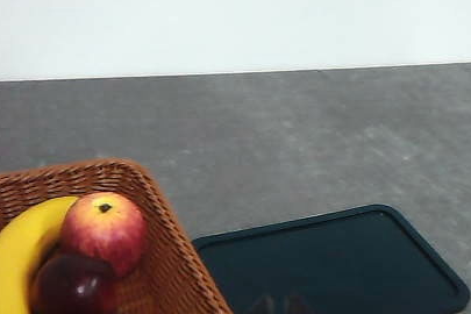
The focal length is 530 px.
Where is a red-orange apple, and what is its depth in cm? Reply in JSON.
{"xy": [105, 233], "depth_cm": 43.1}
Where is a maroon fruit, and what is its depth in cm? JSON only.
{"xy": [71, 295], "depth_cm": 38.9}
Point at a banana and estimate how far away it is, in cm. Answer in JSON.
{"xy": [6, 295], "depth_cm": 39.2}
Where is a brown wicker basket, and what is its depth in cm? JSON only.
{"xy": [184, 283], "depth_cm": 43.5}
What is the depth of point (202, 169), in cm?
65.4
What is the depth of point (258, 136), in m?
0.739
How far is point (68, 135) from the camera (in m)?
0.657
